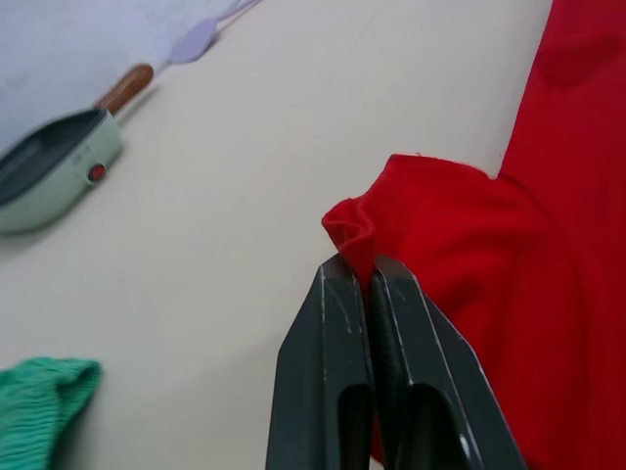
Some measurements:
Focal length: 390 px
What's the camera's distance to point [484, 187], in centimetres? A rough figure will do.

14 centimeters

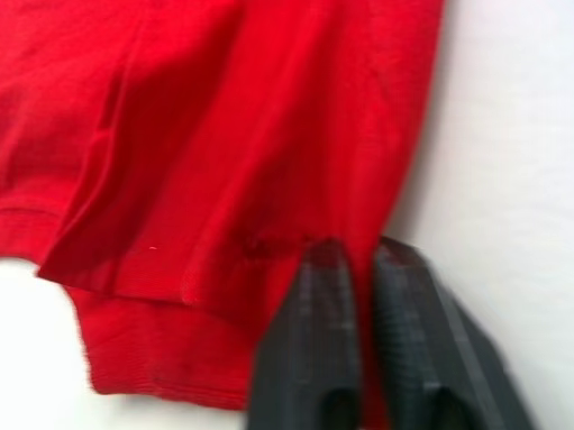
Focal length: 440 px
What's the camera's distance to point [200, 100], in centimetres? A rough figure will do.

13 centimeters

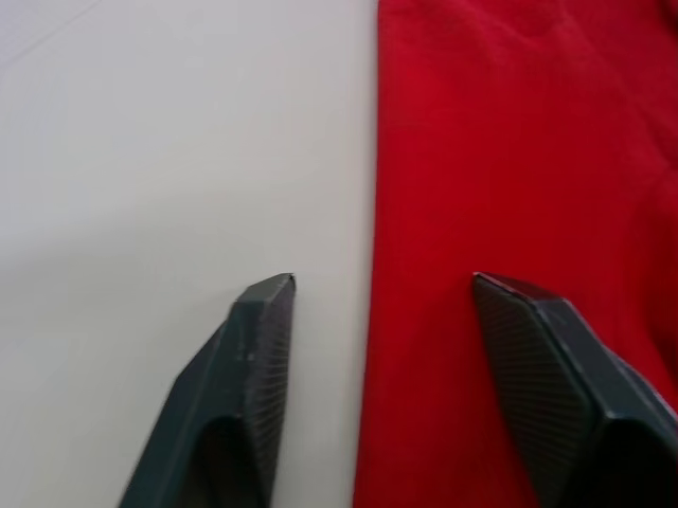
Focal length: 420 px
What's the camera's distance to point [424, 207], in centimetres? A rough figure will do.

10 centimeters

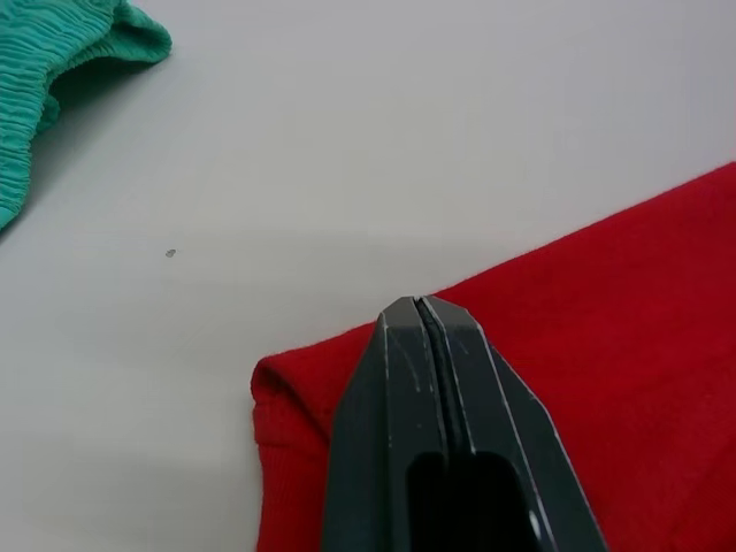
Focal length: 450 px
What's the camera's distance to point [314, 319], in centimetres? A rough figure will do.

11 centimeters

